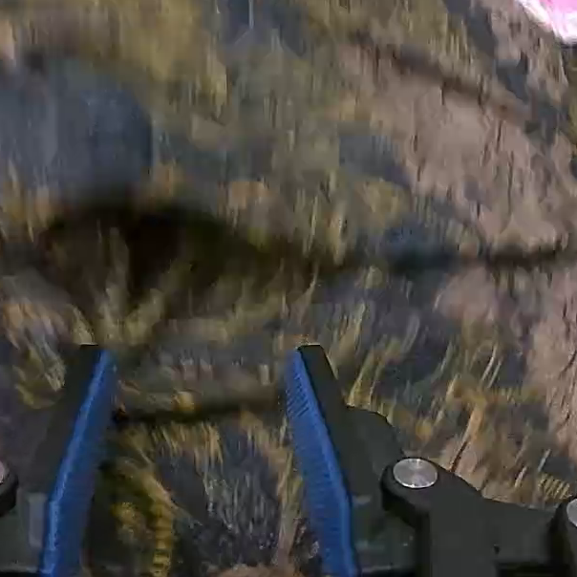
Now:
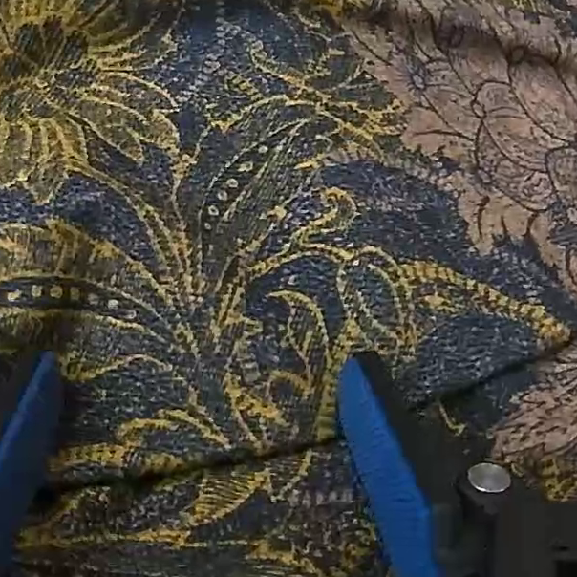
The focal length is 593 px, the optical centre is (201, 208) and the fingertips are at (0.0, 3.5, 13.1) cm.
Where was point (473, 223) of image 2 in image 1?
[413, 175]
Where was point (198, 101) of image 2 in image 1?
[233, 61]
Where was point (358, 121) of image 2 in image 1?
[339, 99]
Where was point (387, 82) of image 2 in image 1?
[359, 81]
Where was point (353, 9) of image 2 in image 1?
[339, 27]
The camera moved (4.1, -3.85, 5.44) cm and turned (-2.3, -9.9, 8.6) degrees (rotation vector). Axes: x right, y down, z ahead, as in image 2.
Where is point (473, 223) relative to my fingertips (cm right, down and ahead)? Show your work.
Match in image 1: (413, 175)
Lens distortion: noticeable, but triangulation still works here
Without the rotation = (413, 175) rotated by (2.3, 9.9, -8.6) degrees = (528, 105)
Parallax in y = 105 - 223 = -118 px
Pixels from centre = 105 - 208 = -103 px
Depth = (focal length · move down - pixels from centre · move ahead) / parallax = (593 · (-3.85) - (-103) · 5.44) / (-118) = (-2283.05 - (-560.32)) / (-118) = -1722.73 / (-118) = 14.6 cm
Right of the camera ≈ 7.2 cm
Down from the camera ≈ 0.4 cm
From the fingertips = (right, down, depth) - fingertips = (7.2, 0.4, 14.6) - (0.0, 3.5, 13.1) = (7.2, -3.1, 1.5) cm
Would closing now pinch that exact spot? no
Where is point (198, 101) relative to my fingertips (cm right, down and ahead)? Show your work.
Match in image 1: (233, 61)
Lens distortion: small
Without the rotation = (233, 61) rotated by (2.3, 9.9, -8.6) degrees = (313, 21)
Parallax in x = 313 - 198 = 115 px
Pixels from centre = 313 - 201 = 112 px
Depth = (focal length · move right - pixels from centre · move ahead) / parallax = (593 · 4.1 - 112 · 5.44) / 115 = (2431.3 - 609.28) / 115 = 1822.02 / 115 = 15.8 cm
Right of the camera = (x - centre x) · depth / focal length = (198 - 201) · 15.8 / 593 = -0.1 cm
Down from the camera = (y - centre y) · depth / focal length = (101 - 208) · 15.8 / 593 = -2.9 cm
From the fingertips = (right, down, depth) - fingertips = (-0.1, -2.9, 15.8) - (0.0, 3.5, 13.1) = (-0.1, -6.4, 2.7) cm
Would closing now pinch that exact spot? no
